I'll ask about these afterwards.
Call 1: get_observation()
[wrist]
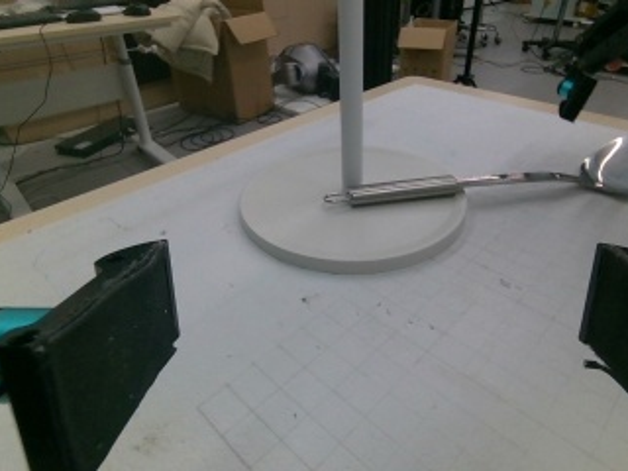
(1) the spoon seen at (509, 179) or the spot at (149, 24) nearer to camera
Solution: the spoon seen at (509, 179)
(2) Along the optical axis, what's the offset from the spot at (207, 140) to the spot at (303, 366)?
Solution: -187 centimetres
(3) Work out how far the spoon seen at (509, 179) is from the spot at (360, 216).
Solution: 15 centimetres
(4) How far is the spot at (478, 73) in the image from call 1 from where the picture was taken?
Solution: 297 centimetres
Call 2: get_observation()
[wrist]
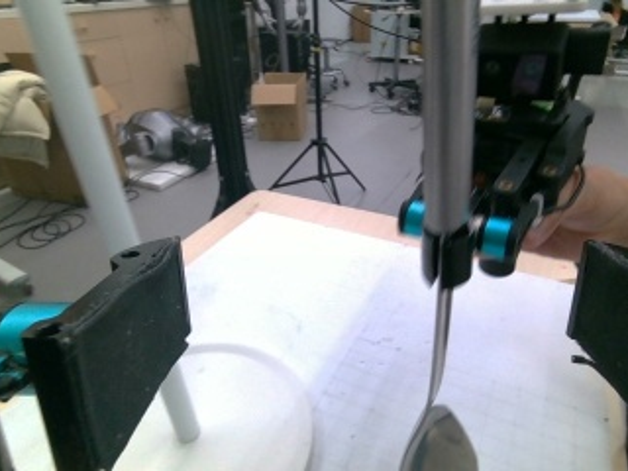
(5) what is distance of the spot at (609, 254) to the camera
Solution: 8 centimetres
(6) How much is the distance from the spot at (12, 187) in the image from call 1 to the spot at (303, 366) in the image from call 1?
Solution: 181 centimetres
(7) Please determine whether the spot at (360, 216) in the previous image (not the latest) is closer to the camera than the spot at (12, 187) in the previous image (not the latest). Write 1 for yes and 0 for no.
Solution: 1
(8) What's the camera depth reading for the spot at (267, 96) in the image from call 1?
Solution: 238 centimetres
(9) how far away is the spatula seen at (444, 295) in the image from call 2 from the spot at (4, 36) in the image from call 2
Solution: 269 centimetres
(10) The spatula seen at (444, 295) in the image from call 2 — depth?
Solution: 16 centimetres
